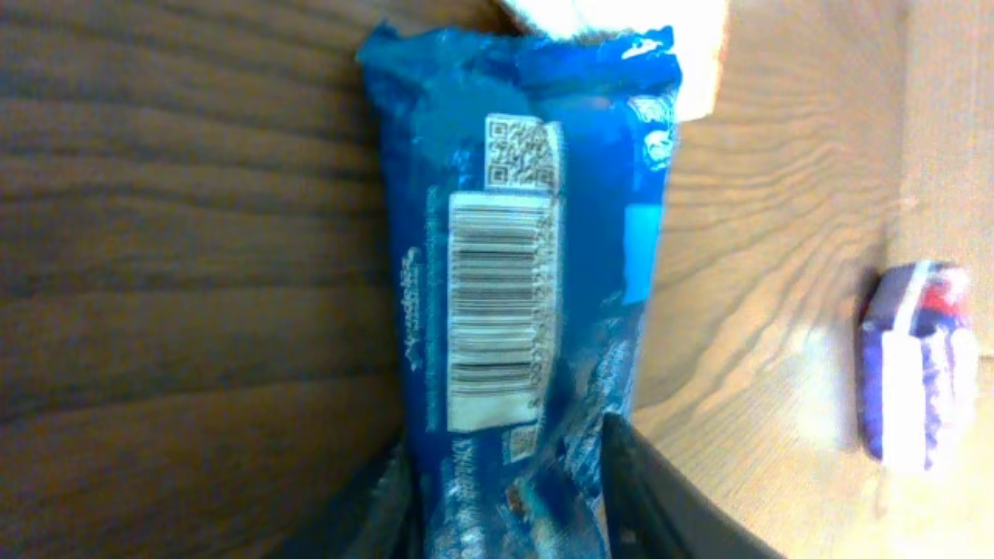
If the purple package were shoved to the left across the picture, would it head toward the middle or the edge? The middle
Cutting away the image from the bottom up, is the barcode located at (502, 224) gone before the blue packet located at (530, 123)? Yes
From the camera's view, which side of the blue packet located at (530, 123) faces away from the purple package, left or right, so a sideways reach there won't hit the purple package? Left
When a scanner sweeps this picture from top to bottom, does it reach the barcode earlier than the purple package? Yes
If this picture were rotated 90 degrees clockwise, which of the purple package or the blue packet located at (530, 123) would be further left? The purple package
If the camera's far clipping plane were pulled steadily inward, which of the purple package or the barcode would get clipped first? The purple package
